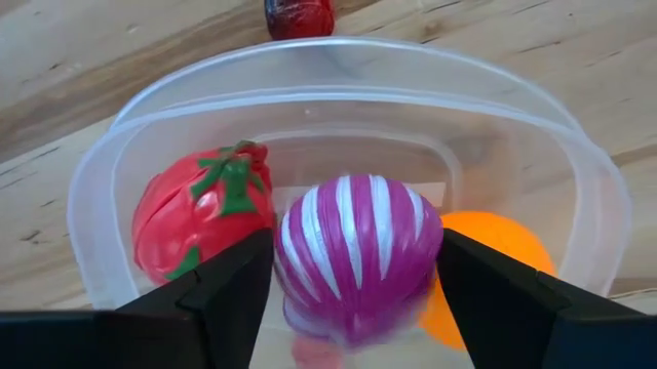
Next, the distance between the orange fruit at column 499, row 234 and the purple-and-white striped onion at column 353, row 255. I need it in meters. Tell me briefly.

Best guess: 0.063 meters.

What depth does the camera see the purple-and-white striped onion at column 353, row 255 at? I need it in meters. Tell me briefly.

Its depth is about 0.083 meters.

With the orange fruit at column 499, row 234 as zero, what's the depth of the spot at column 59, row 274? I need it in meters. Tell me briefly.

0.068 meters, approximately.

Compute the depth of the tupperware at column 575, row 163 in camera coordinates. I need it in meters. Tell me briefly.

Roughly 0.138 meters from the viewpoint.

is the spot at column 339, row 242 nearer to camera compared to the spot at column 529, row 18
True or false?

true

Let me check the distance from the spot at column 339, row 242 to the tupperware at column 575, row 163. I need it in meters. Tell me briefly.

About 0.117 meters.

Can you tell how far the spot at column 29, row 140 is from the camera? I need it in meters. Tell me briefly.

About 0.142 meters from the camera.

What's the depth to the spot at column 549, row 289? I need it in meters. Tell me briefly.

Maybe 0.066 meters.

